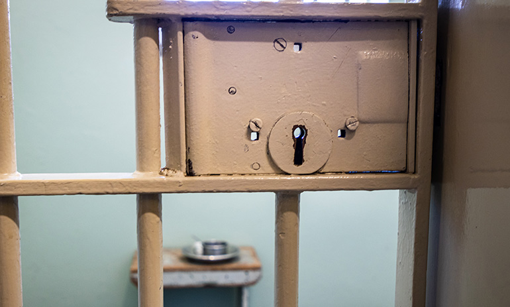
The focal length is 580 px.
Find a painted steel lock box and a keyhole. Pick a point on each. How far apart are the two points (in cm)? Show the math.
Painted steel lock box: pixel (297, 97), depth ≈ 56.1 cm
Keyhole: pixel (299, 143), depth ≈ 56.4 cm
Gap across the image ≈ 4.5 cm
Depth gap = 56.4 − 56.1 = 0.3 cm
Total distance = √(gap across the image² + depth gap²) = √(4.5² + 0.3²) = 4.5 cm
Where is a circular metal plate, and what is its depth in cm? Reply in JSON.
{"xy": [310, 140], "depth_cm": 56.3}
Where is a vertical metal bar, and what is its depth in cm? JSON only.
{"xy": [174, 95], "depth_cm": 55.2}
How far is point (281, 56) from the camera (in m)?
0.556
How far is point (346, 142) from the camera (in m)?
0.569
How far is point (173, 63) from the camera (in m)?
0.550
